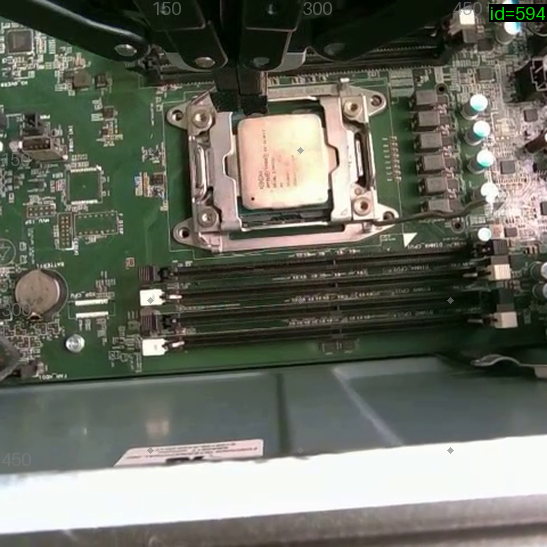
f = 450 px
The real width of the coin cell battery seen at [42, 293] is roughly 2.3 cm.
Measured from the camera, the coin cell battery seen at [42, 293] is 19.9 cm away.
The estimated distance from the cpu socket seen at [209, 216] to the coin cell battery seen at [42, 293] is 8.2 cm.
